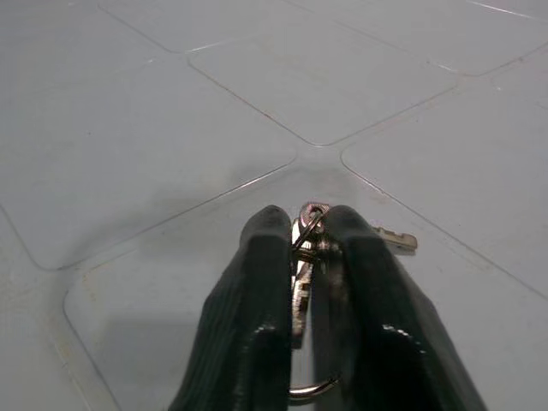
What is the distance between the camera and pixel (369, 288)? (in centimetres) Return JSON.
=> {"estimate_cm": 6.5}
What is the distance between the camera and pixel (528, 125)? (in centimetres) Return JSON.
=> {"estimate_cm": 16.2}
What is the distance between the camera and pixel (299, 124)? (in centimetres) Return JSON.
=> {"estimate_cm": 15.8}
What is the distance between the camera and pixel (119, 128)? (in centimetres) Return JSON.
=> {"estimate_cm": 15.3}
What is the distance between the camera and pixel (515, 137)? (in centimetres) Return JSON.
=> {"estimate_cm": 15.5}
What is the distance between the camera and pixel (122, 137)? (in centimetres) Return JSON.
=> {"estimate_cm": 14.9}
